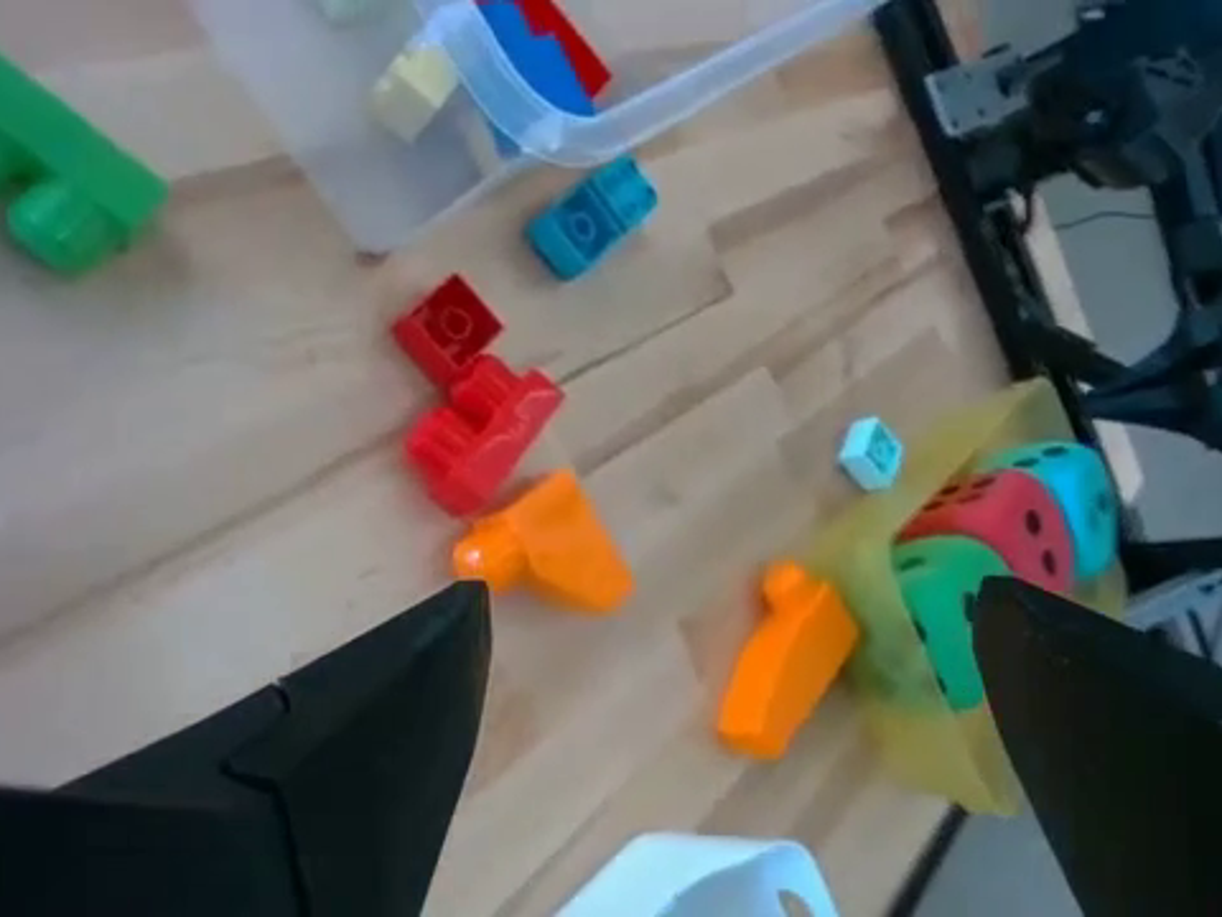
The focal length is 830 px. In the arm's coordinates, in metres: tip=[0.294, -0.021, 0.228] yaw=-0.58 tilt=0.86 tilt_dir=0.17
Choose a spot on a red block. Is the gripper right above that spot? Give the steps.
Red block: pixel (472, 436)
Where the gripper would land: (252, 621)
Offset right in the image ≈ 0.070 m
Offset up in the image ≈ 0.073 m
Image right, in the arm's axes = (cos(yaw), sin(yaw)) = (cos(-0.58), sin(-0.58)) = (0.836, -0.548)
Image up, in the arm's axes = (-sin(yaw), cos(yaw)) = (0.548, 0.836)
Move = offset right · image right + offset up · image up = 0.070 · (0.836, -0.548) + 0.073 · (0.548, 0.836) = (0.099, 0.023) m
Target = tip + move = (0.294, -0.021) + (0.099, 0.023) = (0.393, 0.002) m
Distance to move = √(0.099² + 0.023²) = 0.102 m
Lined up (within 0.02 m)? 0.102 ≥ 0.02, so no
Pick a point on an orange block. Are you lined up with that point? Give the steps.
Orange block: pixel (800, 645)
Where the gripper would land: (252, 621)
Offset right in the image ≈ 0.258 m
Offset up in the image ≈ -0.012 m
Image right, in the arm's axes = (cos(yaw), sin(yaw)) = (cos(-0.58), sin(-0.58)) = (0.836, -0.548)
Image up, in the arm's axes = (-sin(yaw), cos(yaw)) = (0.548, 0.836)
Move = offset right · image right + offset up · image up = 0.258 · (0.836, -0.548) + (-0.012) · (0.548, 0.836) = (0.209, -0.151) m
Target = tip + move = (0.294, -0.021) + (0.209, -0.151) = (0.503, -0.172) m
Distance to move = √(0.209² + (-0.151)²) = 0.258 m
Lined up (within 0.02 m)? 0.258 ≥ 0.02, so no
